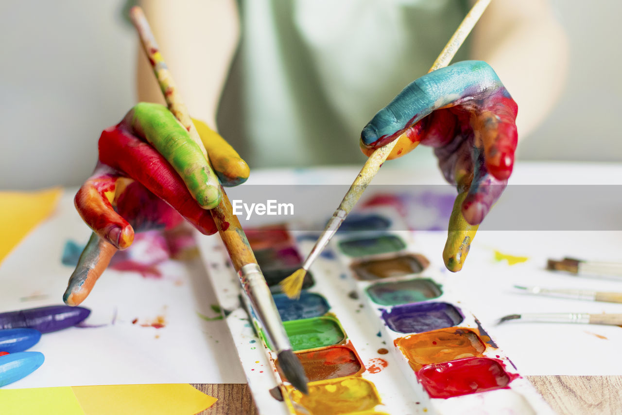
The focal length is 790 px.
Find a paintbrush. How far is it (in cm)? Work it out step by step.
Location: (229, 222)
Edge pixels: (135, 7), (300, 390)
Apparent span = sqrt((300 - 135)^2 + (390 - 7)^2) = 417 px
Actual span: about 13.8 cm
Depth = focal length * actual span / apparent span = 790 * 13.8 / 417 = 26.1 cm
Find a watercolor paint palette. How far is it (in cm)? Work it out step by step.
Location: (369, 328)
Edge pixels: (202, 255), (550, 410)
Apparent span = sqrt((550 - 202)^2 + (410 - 255)^2) = 381 px
Actual span: about 13.9 cm
Depth = focal length * actual span / apparent span = 790 * 13.9 / 381 = 28.8 cm
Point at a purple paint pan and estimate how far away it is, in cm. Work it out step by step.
Location: (422, 317)
Edge pixels: (384, 319), (462, 315)
Apparent span = sqrt((462 - 384)^2 + (319 - 315)^2) = 78 px
Actual span: about 2.9 cm
Depth = focal length * actual span / apparent span = 790 * 2.9 / 78 = 29.4 cm
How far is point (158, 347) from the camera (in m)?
0.295
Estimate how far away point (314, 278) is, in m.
0.328
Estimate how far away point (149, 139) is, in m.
0.289
